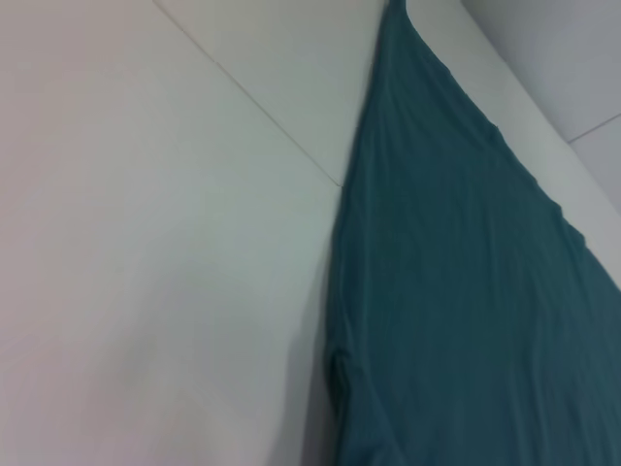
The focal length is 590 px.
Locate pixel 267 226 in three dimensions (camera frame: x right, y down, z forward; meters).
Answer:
(-0.017, -0.005, 0.279)

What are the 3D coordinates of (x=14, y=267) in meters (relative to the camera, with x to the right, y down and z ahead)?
(-0.087, 0.009, 0.180)

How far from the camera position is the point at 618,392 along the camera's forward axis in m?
0.554

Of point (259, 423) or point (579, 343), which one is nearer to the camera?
point (259, 423)

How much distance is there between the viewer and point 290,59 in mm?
373

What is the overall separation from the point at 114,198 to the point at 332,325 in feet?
0.387

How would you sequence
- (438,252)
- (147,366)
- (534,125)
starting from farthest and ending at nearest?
(534,125) → (438,252) → (147,366)

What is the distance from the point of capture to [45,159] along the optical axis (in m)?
0.204

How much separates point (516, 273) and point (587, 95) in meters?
0.504

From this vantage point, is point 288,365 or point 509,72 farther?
point 509,72

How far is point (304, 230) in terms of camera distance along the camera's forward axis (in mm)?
300

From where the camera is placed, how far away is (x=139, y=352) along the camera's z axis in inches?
7.83

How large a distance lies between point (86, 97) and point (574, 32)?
773mm

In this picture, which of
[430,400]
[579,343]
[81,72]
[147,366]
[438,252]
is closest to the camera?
[147,366]

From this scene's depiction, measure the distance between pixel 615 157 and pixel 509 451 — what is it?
2.392 ft

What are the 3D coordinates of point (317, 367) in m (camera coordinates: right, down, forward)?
(0.006, 0.058, 0.262)

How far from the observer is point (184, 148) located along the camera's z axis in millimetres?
260

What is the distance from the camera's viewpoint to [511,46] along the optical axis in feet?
2.763

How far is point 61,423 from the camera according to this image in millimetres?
171

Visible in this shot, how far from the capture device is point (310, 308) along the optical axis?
0.277 metres

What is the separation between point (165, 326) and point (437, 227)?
0.256m

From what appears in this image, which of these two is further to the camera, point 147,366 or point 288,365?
point 288,365

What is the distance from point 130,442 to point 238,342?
0.201 ft
